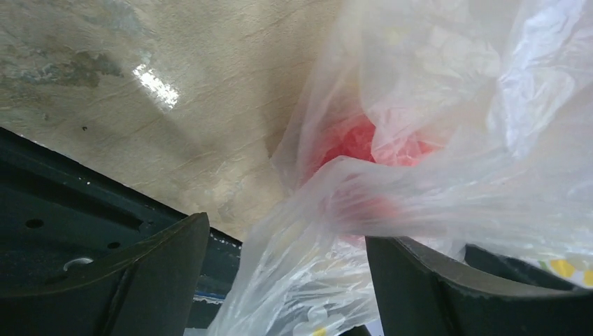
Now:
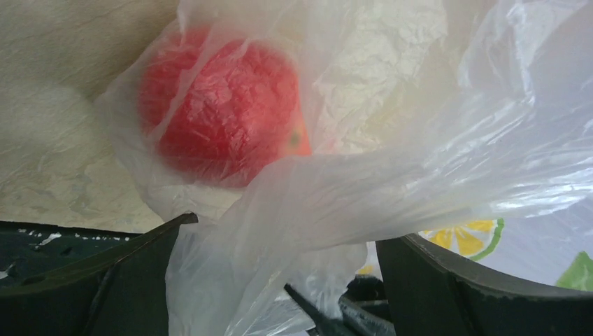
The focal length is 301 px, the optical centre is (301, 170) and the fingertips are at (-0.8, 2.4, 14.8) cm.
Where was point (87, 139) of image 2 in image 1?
[257, 153]
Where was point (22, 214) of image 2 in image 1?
[188, 207]
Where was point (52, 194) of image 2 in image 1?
[213, 195]
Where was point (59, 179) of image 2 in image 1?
[224, 183]
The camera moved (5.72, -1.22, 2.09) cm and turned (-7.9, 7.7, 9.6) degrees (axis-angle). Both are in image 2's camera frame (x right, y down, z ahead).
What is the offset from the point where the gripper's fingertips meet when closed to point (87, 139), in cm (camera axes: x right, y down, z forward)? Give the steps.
In image 1: (257, 153)
Lens distortion: small
Corrected for the turn = (257, 153) rotated by (7.9, -7.7, -9.6) degrees = (208, 121)
Shift in x = 208 − 87 = 121 px
Pixels from centre = 208 − 301 = -93 px
Depth = (focal length × move right − pixels from centre × move ahead) ÷ shift = (301 × 5.72 − (-93) × 2.09) ÷ 121 = (1721.72 − (-194.37)) ÷ 121 = 1916.09 ÷ 121 = 15.8 cm
Right of the camera = (x − centre x) × depth ÷ focal length = (87 − 301) × 15.8 ÷ 301 = -11.2 cm
Down from the camera = (y − centre y) × depth ÷ focal length = (139 − 170) × 15.8 ÷ 301 = -1.6 cm
Offset = (right, down, depth) − fingertips = (-11.2, -1.6, 15.8) − (-0.8, 2.4, 14.8) = (-10.4, -4.0, 1.0) cm
Between the fingers? no
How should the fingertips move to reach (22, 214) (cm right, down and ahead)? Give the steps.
In image 1: (188, 207)
Lens distortion: small
Corrected for the turn = (188, 207) rotated by (7.9, -7.7, -9.6) degrees = (146, 189)
Shift in x = 146 − 22 = 124 px
Pixels from centre = 146 − 301 = -155 px
Depth = (focal length × move right − pixels from centre × move ahead) ÷ shift = (301 × 5.72 − (-155) × 2.09) ÷ 124 = (1721.72 − (-323.95)) ÷ 124 = 2045.67 ÷ 124 = 16.5 cm
Right of the camera ≈ -15.5 cm
Down from the camera ≈ 2.4 cm
Offset = (right, down, depth) − fingertips = (-15.5, 2.4, 16.5) − (-0.8, 2.4, 14.8) = (-14.7, 0.0, 1.7) cm
Between the fingers? no
